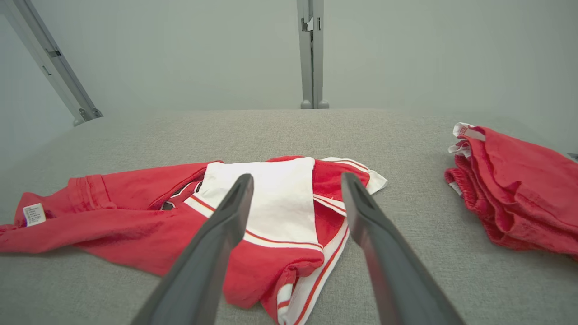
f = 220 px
the point at (505,103) camera depth:
72 centimeters
nearer the camera, the point at (75,175) or the garment @ (271,212):
the garment @ (271,212)
sensor-to-point at (331,229) distance:
24 centimeters
